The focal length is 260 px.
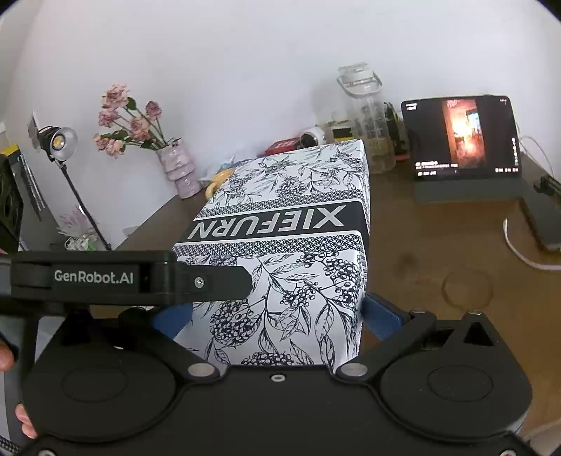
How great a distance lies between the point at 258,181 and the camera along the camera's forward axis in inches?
8.23

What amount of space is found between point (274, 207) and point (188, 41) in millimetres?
922

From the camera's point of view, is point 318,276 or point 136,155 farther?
point 136,155

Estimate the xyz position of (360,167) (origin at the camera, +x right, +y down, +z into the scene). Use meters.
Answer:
(0.061, -0.046, 0.180)

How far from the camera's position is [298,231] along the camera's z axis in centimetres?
15.0

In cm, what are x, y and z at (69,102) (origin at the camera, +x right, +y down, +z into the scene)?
(-125.1, -76.6, 105.5)

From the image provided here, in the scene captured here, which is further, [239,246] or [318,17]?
[318,17]

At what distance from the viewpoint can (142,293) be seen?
71mm

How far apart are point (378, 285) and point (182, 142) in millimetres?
865

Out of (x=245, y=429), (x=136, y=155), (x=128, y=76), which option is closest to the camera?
(x=245, y=429)

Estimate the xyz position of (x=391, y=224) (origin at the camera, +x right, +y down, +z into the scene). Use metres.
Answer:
(0.182, -0.009, 0.392)

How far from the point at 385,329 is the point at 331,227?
0.067 metres

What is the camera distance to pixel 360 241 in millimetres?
132

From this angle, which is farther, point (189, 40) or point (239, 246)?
point (189, 40)

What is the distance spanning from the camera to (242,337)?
11.6cm

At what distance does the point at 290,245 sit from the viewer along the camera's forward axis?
0.474 ft

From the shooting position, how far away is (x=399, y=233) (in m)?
0.367

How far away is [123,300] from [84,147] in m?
1.711

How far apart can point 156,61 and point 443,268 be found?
3.693ft

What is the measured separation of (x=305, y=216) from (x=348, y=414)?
12.5cm

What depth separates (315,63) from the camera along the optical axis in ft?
2.158

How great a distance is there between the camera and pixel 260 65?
0.718 m

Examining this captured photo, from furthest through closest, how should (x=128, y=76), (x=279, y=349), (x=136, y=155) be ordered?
(x=136, y=155)
(x=128, y=76)
(x=279, y=349)
